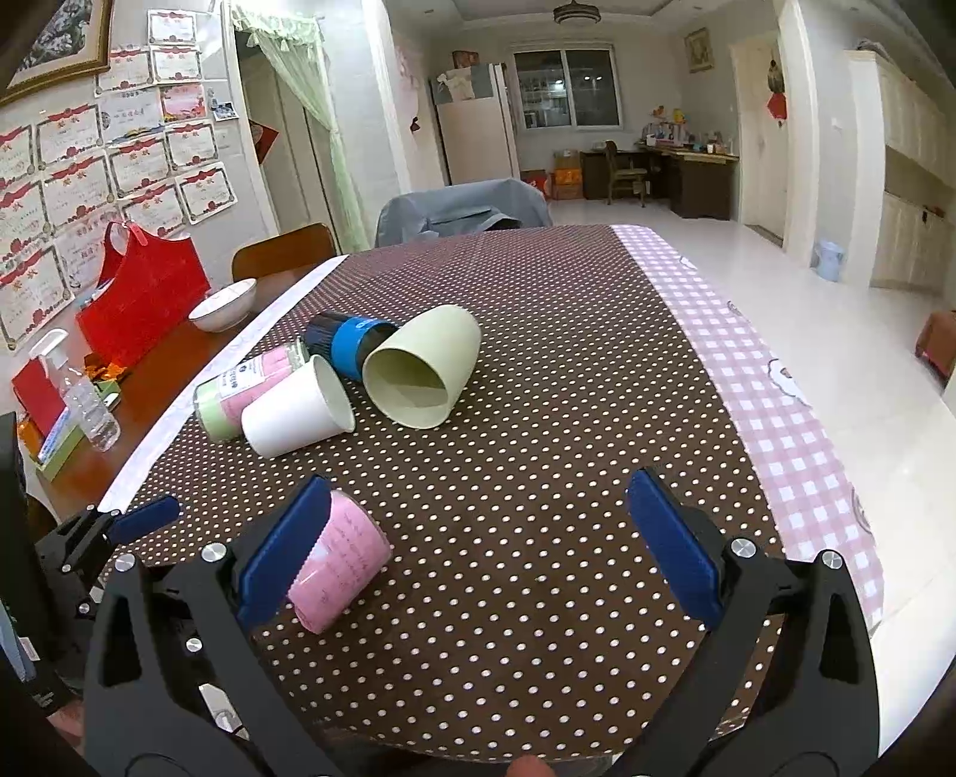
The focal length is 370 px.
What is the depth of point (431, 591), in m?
0.185
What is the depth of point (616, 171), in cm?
365.8
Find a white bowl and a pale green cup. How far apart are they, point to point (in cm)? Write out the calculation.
White bowl: at (220, 311), depth ≈ 57.0 cm
Pale green cup: at (416, 376), depth ≈ 33.5 cm
Gap in the image plane ≈ 45.0 cm
Depth gap = 57.0 - 33.5 = 23.5 cm
Distance = √(gap in the image plane² + depth gap²) = √(45.0² + 23.5²) = 50.8 cm
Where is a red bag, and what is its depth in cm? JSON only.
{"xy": [174, 276], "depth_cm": 73.1}
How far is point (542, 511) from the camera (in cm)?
22.0
